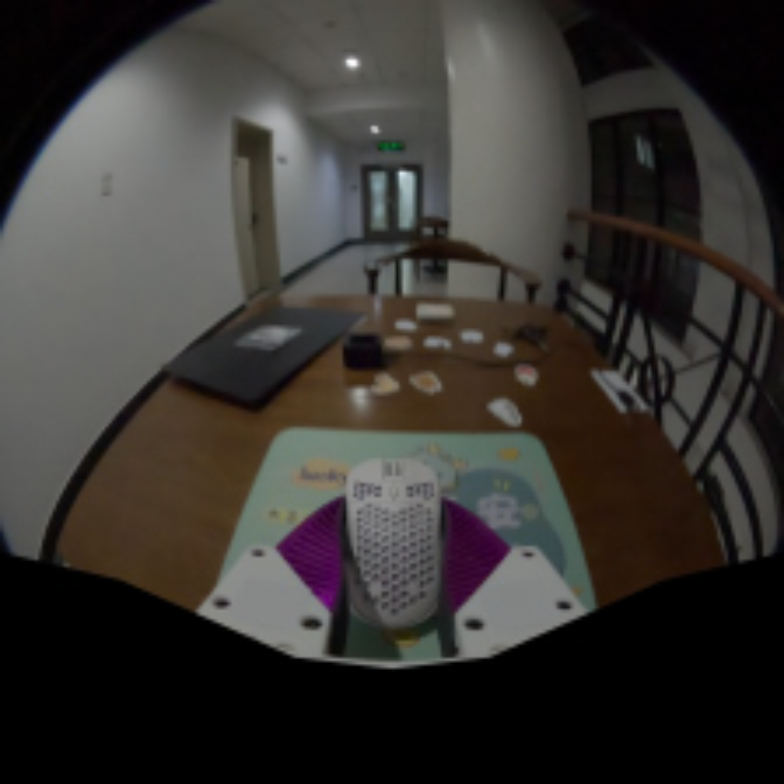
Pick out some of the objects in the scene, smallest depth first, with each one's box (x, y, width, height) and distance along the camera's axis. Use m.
1. green mouse pad: [220, 427, 375, 235]; 0.243 m
2. paper sticker: [486, 399, 36, 28]; 0.327 m
3. paper sticker: [371, 374, 28, 22]; 0.376 m
4. paper sticker: [410, 371, 31, 25]; 0.383 m
5. small black box: [343, 332, 42, 36]; 0.391 m
6. paper sticker: [514, 364, 25, 21]; 0.397 m
7. black laptop: [164, 308, 200, 102]; 0.398 m
8. paper sticker: [385, 336, 28, 18]; 0.466 m
9. small white box: [416, 304, 39, 18]; 0.543 m
10. wooden chair: [364, 238, 178, 63]; 1.221 m

